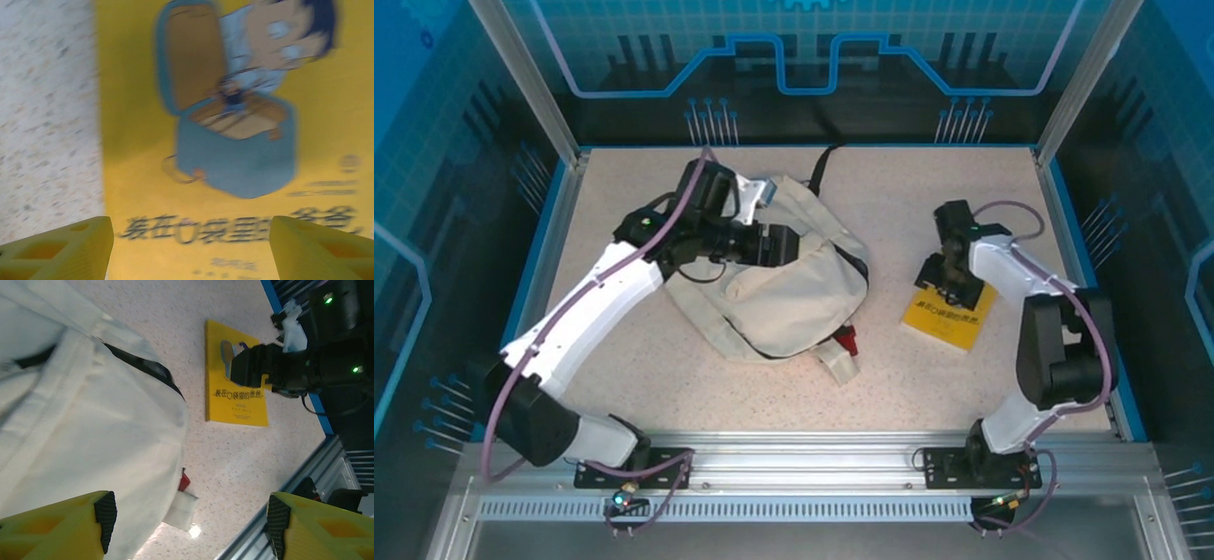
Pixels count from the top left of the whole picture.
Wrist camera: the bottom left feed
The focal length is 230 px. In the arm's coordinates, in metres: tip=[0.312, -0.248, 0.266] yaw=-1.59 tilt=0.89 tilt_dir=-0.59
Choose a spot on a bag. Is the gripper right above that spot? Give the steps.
Bag: at (76, 415)
Where the gripper would land: (95, 485)
Error right in the picture ≈ -0.027 m
Error up in the picture ≈ 0.075 m
Picture right, in the arm's axes = (cos(yaw), sin(yaw)) = (cos(-1.59), sin(-1.59)) = (-0.019, -1.000)
Picture up, in the arm's axes = (-sin(yaw), cos(yaw)) = (1.000, -0.019)
Move = error right × picture right + error up × picture up = -0.027 × (-0.019, -1.000) + 0.075 × (1.000, -0.019) = (0.076, 0.026) m
Target = tip + move = (0.312, -0.248) + (0.076, 0.026) = (0.388, -0.222) m
Distance to move = √(0.076² + 0.026²) = 0.080 m
Lined up (within 0.02 m)? 0.080 ≥ 0.02, so no
